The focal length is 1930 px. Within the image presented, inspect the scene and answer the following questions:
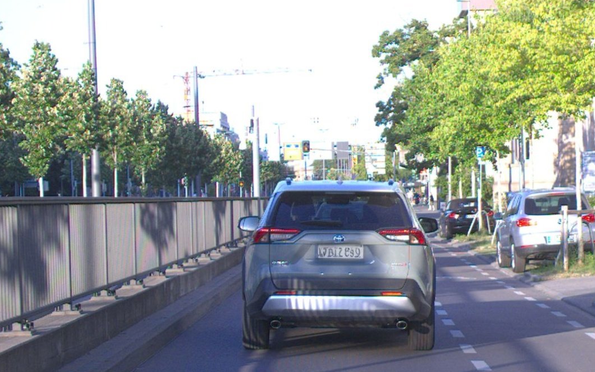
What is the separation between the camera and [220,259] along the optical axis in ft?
101

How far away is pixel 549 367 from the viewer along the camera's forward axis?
16762 millimetres

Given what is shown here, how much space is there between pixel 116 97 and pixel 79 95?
10015mm

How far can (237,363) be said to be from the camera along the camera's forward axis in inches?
674

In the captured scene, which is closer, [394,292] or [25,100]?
[394,292]

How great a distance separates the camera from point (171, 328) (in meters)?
19.1

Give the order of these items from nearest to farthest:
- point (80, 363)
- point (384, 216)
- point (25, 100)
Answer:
point (80, 363), point (384, 216), point (25, 100)

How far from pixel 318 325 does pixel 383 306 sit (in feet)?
2.07

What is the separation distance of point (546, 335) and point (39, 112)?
1209 inches

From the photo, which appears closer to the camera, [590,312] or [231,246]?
[590,312]

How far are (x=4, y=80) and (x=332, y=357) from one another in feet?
107

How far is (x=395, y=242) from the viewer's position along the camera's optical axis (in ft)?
56.9

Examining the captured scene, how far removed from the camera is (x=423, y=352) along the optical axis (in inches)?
715

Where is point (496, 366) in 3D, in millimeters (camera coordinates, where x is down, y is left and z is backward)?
(1577, -1754, -16937)

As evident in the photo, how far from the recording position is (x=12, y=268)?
13.4m

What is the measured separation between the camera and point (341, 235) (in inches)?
684

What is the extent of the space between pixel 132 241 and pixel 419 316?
3982 mm

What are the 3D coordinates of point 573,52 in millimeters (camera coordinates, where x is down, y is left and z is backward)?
(-2402, -4987, -34760)

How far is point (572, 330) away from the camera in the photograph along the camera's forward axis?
21738mm

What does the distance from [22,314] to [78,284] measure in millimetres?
2656

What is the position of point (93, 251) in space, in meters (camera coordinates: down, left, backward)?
(0.58, 1.82, -17.22)

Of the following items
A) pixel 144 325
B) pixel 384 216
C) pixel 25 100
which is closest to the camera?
pixel 384 216

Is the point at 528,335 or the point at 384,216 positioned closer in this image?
the point at 384,216
